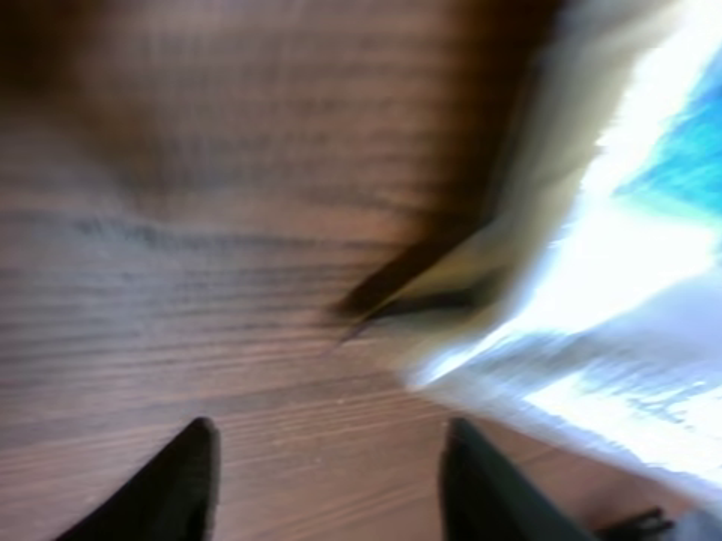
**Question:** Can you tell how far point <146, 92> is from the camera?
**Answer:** 9.0 cm

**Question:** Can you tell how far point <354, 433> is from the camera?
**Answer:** 19.8 cm

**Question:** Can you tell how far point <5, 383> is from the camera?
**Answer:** 11.6 cm

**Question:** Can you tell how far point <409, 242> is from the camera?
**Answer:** 14.3 cm

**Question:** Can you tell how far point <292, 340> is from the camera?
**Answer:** 14.9 cm

